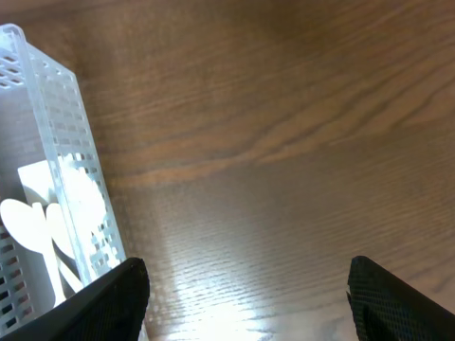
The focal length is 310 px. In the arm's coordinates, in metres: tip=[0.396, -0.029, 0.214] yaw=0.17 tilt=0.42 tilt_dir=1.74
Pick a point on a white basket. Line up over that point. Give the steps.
White basket: pixel (14, 118)
Where the gripper would land: (243, 201)
Error right in the image ≈ -0.239 m
Error up in the image ≈ 0.086 m
Image right, in the arm's axes = (cos(yaw), sin(yaw)) = (cos(0.17), sin(0.17)) = (0.986, 0.169)
Image up, in the arm's axes = (-sin(yaw), cos(yaw)) = (-0.169, 0.986)
Move = error right · image right + error up · image up = -0.239 · (0.986, 0.169) + 0.086 · (-0.169, 0.986) = (-0.250, 0.044) m
Goal = tip + move = (0.396, -0.029) + (-0.250, 0.044) = (0.146, 0.015) m
Length of the move = √((-0.250)² + 0.044²) = 0.254 m
Lined up to begin with (within 0.02 m)? 0.254 ≥ 0.02, so no
